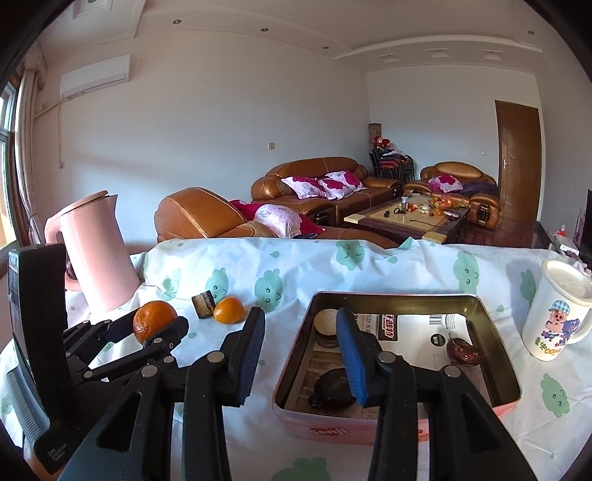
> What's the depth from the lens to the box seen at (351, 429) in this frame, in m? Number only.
0.12
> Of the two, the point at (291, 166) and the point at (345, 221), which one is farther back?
point at (291, 166)
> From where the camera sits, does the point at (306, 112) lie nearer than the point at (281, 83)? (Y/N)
N
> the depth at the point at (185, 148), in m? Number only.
1.99
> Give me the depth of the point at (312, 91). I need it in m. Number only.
2.86
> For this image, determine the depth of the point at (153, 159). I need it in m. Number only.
1.79
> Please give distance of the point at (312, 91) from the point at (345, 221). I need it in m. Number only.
2.55
